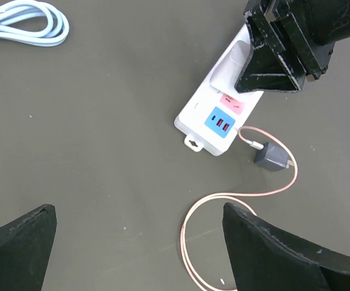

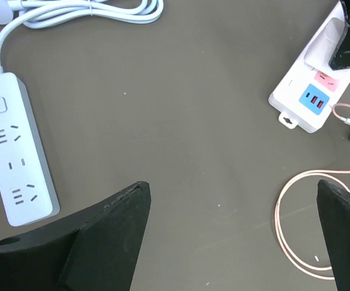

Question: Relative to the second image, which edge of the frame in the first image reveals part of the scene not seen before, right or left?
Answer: right

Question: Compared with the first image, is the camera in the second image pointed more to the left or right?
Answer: left

